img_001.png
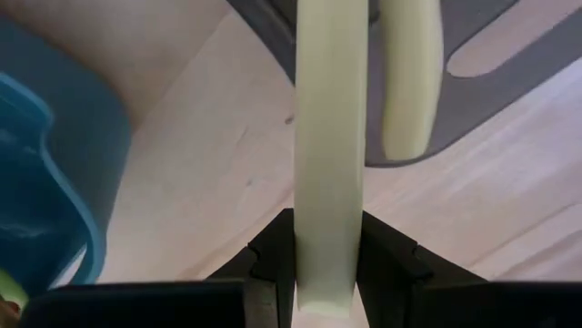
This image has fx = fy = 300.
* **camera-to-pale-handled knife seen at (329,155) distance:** 3.1 inches
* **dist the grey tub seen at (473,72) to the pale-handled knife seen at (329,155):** 5.2 inches
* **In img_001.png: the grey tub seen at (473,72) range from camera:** 6.3 inches
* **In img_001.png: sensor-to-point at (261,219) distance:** 8.1 inches
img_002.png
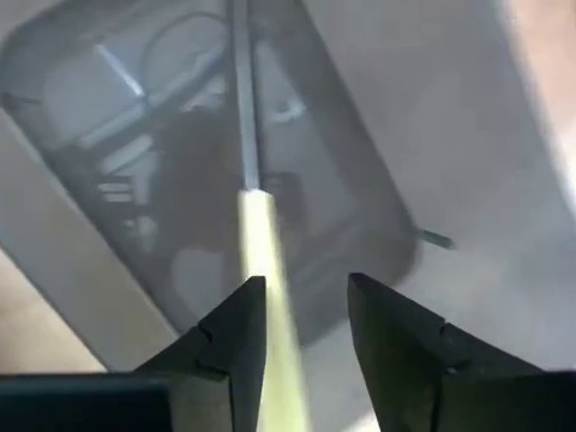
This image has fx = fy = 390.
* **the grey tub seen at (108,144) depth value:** 5.8 inches
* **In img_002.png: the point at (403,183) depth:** 7.2 inches
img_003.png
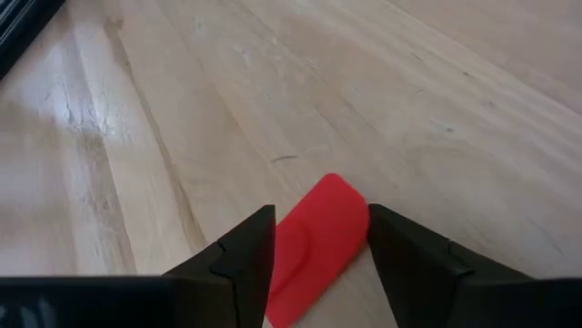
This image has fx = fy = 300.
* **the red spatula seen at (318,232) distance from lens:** 4.1 inches
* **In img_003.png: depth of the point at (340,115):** 4.5 inches
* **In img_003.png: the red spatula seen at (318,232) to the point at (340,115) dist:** 1.8 inches
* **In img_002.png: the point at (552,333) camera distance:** 8.9 inches
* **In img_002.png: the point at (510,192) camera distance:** 7.9 inches
